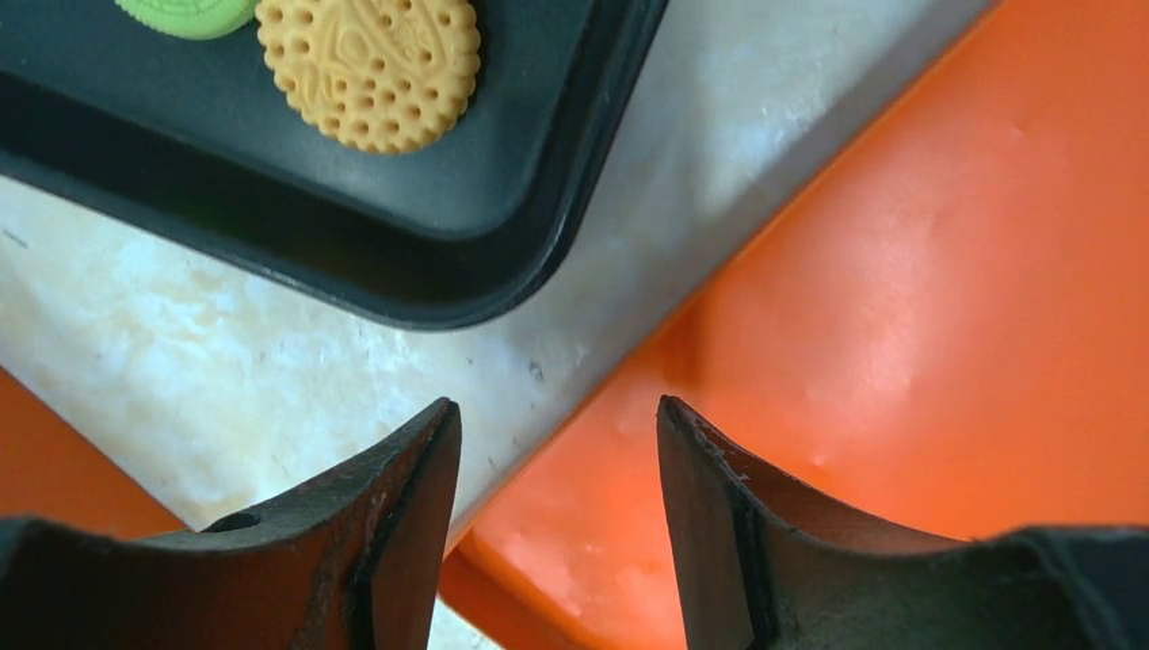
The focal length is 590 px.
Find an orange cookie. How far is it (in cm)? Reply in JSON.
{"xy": [373, 60], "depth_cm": 12.5}
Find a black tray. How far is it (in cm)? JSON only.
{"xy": [153, 129], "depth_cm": 14.8}
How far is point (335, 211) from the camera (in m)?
0.15
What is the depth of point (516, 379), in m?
0.17
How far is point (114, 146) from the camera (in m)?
0.14
